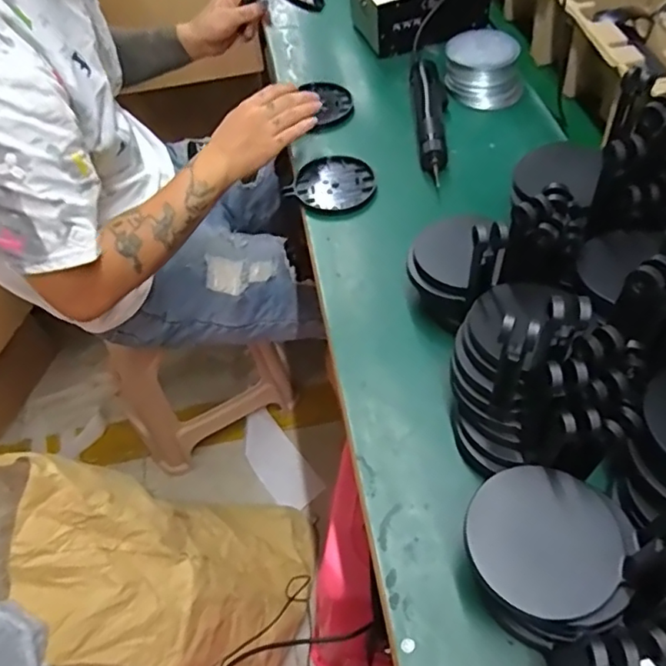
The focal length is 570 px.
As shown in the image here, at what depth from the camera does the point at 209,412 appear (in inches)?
47.12

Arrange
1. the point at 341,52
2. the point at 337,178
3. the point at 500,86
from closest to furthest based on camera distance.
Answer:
1. the point at 337,178
2. the point at 500,86
3. the point at 341,52

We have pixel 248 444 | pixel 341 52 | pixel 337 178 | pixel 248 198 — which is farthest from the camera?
pixel 248 444

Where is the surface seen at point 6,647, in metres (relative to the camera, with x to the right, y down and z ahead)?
(-0.168, 0.162, 0.291)

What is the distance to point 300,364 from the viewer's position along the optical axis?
1334mm

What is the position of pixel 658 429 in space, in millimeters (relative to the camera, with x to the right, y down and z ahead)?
(229, 68, 398)

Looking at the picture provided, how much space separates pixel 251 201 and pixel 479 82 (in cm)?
42.3

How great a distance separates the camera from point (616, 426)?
36.5 cm

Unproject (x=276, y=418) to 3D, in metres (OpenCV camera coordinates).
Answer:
(-0.132, 0.201, 1.325)

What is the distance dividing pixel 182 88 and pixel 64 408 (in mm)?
782

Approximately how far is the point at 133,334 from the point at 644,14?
82.5cm

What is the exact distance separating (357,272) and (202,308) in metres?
0.309

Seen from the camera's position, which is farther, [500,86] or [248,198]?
[248,198]

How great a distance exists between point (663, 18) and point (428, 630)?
0.740 metres

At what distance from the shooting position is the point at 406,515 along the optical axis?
463 mm

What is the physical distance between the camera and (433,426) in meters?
0.511

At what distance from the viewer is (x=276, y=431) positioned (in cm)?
131.7

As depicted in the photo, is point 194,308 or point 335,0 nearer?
point 194,308

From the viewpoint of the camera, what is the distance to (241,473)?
1.250 meters

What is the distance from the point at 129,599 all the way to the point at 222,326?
393 mm

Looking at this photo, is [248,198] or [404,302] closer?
[404,302]

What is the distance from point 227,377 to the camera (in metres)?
1.403

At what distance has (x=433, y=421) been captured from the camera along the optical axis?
20.26 inches
